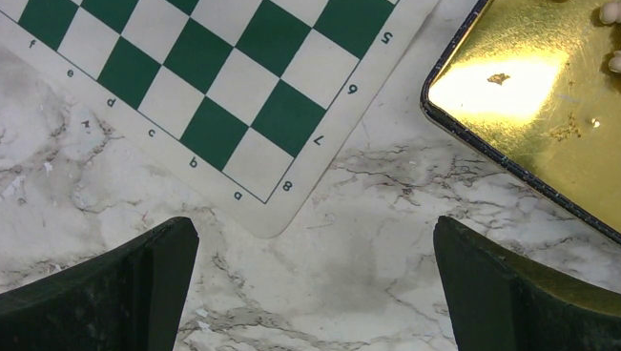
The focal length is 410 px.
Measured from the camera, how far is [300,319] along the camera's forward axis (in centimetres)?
28.4

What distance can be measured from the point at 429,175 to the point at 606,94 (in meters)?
0.11

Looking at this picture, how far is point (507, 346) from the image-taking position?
0.286 feet

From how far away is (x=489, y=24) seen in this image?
232 mm

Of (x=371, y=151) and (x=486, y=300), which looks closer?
(x=486, y=300)

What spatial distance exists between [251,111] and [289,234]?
0.09 m

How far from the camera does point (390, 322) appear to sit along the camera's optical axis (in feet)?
0.89

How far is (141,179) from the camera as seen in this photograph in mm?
297

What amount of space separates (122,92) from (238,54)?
3.49 inches

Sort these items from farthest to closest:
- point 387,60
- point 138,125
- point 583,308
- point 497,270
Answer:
point 138,125, point 387,60, point 497,270, point 583,308

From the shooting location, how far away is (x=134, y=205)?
30.1cm

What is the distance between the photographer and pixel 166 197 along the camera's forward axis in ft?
0.97

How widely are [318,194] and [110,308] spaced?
0.18m

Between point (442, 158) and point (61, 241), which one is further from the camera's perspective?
point (61, 241)

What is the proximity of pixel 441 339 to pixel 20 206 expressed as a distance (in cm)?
32.2

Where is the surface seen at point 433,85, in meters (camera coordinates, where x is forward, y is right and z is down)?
(0.243, 0.073, -0.054)

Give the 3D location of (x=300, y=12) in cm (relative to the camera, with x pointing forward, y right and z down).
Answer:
(25.8, -0.6, -10.2)

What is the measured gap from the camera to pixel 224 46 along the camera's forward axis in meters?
0.27

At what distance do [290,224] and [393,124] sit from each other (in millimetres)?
94

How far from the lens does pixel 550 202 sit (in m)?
0.24

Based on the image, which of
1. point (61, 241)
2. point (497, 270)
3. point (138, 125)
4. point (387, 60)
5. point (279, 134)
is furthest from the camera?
point (61, 241)

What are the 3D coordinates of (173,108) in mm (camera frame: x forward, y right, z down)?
(284, -93, -46)
